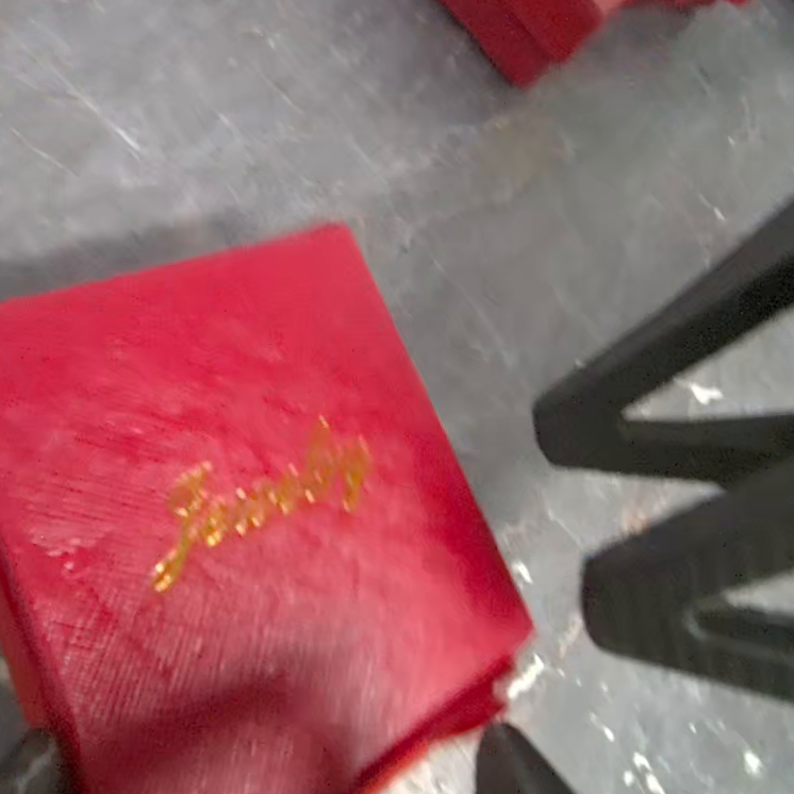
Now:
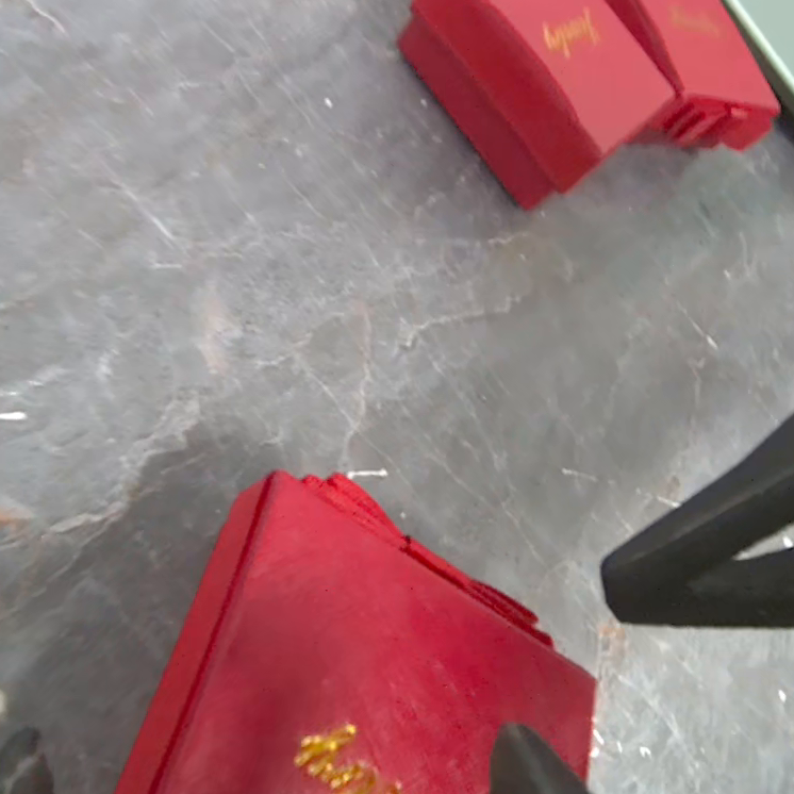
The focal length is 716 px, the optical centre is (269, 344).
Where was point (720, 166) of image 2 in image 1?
[717, 25]
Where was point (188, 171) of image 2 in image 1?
[152, 74]
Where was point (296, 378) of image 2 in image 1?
hidden
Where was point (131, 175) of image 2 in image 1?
[88, 83]
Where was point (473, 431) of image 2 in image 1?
[481, 330]
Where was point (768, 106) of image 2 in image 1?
out of view
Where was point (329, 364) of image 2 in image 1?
hidden
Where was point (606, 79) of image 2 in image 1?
out of view
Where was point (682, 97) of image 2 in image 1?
out of view
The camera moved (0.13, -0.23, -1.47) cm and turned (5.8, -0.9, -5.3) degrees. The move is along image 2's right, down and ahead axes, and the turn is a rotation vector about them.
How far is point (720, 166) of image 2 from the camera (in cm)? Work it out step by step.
Match in image 1: (717, 25)
Lens distortion: small, but non-square pixels can throw off triangulation
Depth ≈ 36.9 cm
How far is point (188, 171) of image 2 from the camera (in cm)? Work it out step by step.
Match in image 1: (152, 74)
Lens distortion: small, but non-square pixels can throw off triangulation
Depth ≈ 20.5 cm
